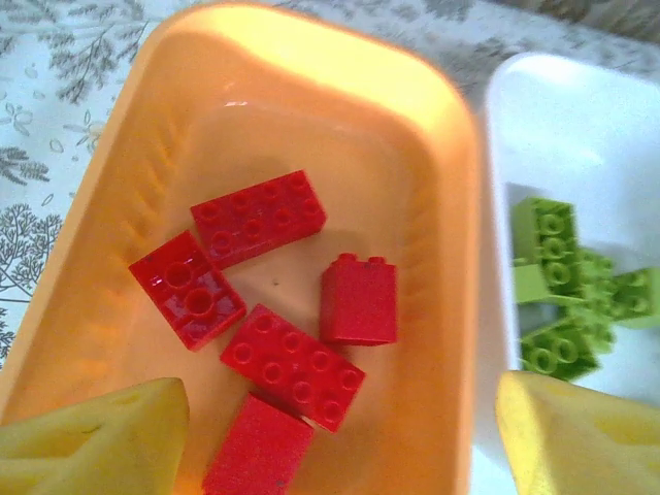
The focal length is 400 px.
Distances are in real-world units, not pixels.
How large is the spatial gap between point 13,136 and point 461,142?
0.237 metres

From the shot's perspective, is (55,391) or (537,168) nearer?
(55,391)

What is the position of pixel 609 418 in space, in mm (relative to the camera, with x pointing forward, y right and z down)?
(70, 49, 30)

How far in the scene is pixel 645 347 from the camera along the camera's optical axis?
0.849ft

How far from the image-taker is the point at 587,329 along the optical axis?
0.240m

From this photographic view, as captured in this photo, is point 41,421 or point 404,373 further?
point 404,373

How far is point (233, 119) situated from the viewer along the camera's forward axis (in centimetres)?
24.0

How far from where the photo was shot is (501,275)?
17.9 cm

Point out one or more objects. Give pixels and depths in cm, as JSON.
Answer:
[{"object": "orange tray", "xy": [124, 134], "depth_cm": 16.3}]

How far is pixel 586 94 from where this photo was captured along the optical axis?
25.6 centimetres

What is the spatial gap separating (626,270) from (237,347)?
26.4cm

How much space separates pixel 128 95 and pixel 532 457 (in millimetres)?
183

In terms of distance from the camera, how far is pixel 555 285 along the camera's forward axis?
0.775ft

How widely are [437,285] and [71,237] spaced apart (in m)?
0.157

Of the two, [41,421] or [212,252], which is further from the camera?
[212,252]

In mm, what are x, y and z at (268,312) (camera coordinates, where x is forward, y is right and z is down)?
(190, -31, 31)

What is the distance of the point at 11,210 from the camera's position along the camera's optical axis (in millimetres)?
201

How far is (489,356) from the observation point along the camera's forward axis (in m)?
0.181
